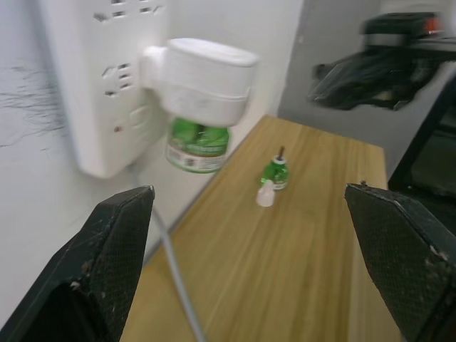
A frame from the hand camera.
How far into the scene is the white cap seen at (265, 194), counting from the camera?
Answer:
About 427 millimetres
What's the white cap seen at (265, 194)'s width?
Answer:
About 27 millimetres
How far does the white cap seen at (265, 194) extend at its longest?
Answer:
About 43 millimetres
